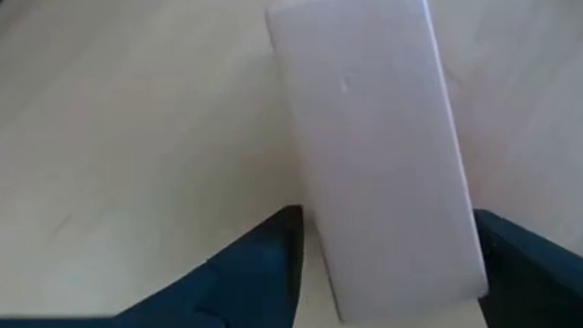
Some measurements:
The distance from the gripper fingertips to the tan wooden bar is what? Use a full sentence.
The straight-line distance between the gripper tips and the tan wooden bar is 1.5 inches.
